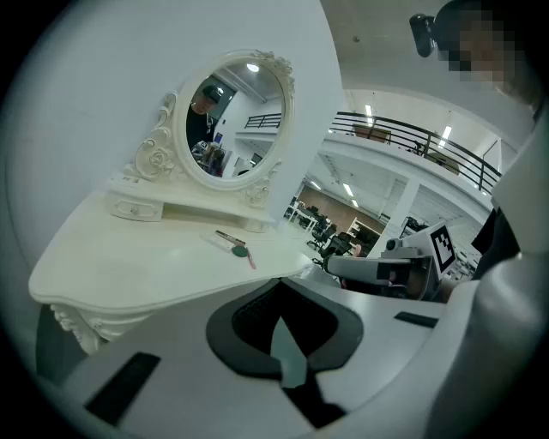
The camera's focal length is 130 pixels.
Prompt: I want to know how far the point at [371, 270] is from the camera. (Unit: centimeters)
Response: Close to 11.8 cm.

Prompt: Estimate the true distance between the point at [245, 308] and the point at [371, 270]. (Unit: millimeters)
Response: 133 mm or so.

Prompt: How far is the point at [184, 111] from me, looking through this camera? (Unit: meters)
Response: It's roughly 0.323 m from the lens.

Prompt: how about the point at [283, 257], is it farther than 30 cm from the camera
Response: yes

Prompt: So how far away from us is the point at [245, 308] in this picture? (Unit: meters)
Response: It's about 0.065 m away.

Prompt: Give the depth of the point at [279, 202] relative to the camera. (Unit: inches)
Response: 36.7 in or so.

